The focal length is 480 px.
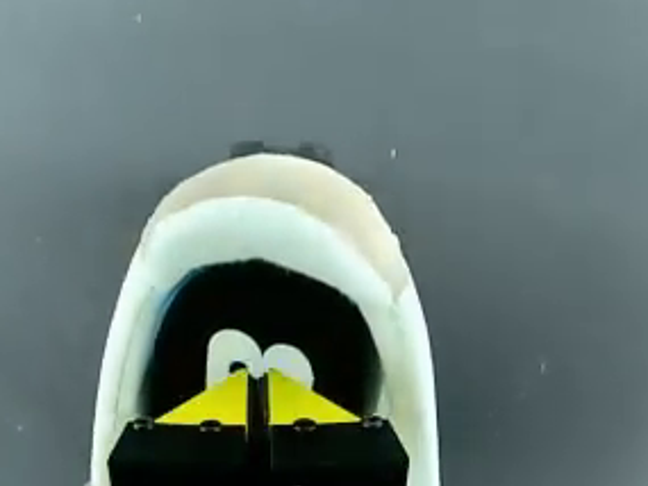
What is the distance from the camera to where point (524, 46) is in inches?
8.54

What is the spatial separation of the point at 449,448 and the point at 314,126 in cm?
15.3

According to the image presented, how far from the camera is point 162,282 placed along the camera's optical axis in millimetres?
100

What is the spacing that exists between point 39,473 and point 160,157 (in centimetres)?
16.2

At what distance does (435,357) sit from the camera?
195 millimetres

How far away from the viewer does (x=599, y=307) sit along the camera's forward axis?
7.94 inches

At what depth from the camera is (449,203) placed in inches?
8.03

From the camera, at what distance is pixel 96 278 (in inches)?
7.55

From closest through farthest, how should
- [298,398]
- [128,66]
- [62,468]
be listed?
[298,398]
[62,468]
[128,66]

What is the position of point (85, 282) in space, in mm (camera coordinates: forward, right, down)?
(191, -103, 19)

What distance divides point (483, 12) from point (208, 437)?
0.753ft

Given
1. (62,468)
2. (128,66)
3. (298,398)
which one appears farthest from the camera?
(128,66)

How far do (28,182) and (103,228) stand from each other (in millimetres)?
48

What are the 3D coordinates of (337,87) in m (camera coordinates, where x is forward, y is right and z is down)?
(0.208, 0.007, -0.069)

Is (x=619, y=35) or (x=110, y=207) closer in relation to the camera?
(x=110, y=207)

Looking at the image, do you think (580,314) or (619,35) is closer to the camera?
(580,314)

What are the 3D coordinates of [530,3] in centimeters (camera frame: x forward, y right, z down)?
(22.1, 11.7, -12.5)

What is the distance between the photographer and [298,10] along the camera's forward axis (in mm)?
213

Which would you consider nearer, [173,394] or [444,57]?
[173,394]

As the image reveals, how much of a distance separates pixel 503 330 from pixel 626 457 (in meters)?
0.108

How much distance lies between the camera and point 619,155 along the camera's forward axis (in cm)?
21.2

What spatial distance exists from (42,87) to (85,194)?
0.213 ft

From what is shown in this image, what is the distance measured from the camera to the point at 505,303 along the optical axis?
7.87 inches
